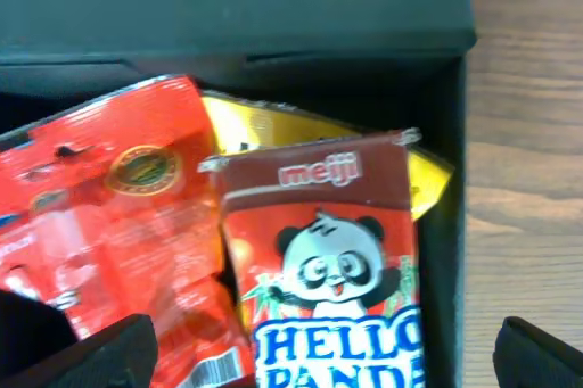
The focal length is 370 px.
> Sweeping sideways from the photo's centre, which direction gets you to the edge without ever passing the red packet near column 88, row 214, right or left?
right
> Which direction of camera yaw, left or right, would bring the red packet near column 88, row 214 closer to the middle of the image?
left
